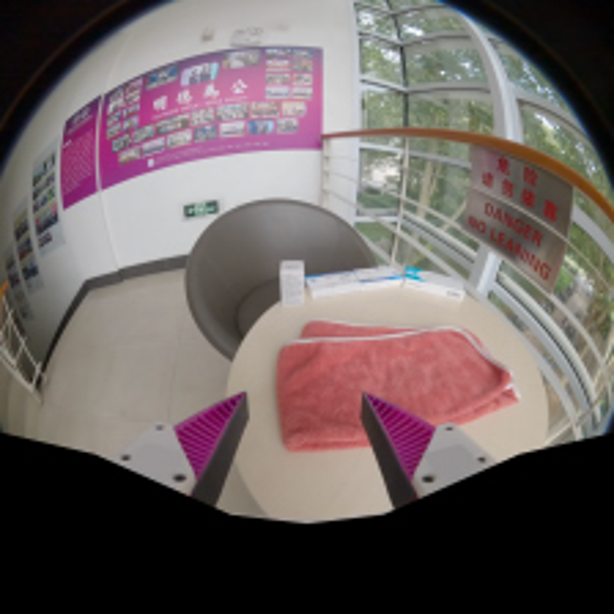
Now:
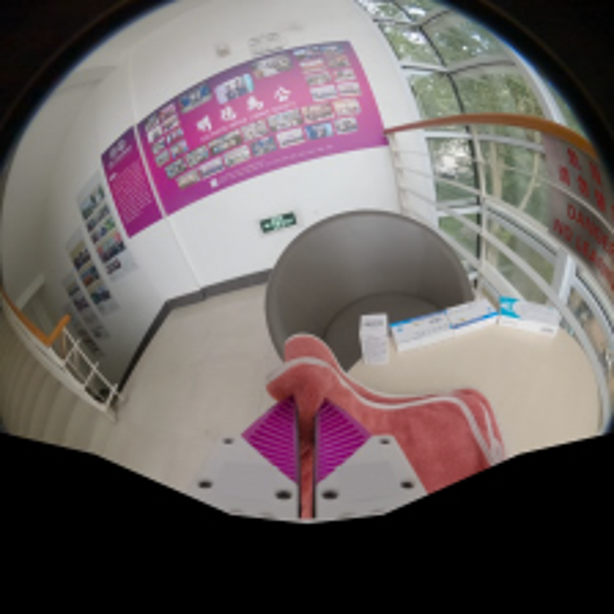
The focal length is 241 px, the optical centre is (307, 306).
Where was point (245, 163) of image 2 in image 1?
[184, 146]
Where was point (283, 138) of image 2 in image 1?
[225, 128]
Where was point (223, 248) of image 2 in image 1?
[145, 229]
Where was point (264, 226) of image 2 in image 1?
[187, 211]
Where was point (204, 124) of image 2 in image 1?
[159, 103]
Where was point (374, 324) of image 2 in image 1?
[293, 267]
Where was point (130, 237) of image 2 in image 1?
[64, 209]
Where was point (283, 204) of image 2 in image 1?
[209, 191]
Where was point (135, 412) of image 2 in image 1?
[57, 394]
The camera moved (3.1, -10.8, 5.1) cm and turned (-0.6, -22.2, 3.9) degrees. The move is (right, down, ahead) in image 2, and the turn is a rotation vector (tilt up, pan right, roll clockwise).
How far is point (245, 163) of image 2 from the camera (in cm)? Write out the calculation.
Same point in image 1: (184, 146)
Lens distortion: too large to triangulate
Depth ≈ 177.8 cm
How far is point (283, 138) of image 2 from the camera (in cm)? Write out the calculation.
Same point in image 1: (225, 128)
Lens distortion: too large to triangulate
Depth ≈ 164.7 cm
